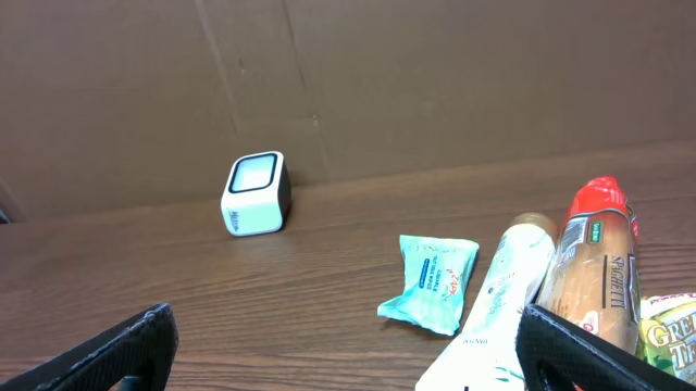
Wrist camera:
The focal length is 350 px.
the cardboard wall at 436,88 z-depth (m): 0.558
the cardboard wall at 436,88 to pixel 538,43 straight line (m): 0.153
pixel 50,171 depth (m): 0.766
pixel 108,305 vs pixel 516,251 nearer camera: pixel 516,251
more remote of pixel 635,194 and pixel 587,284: pixel 635,194
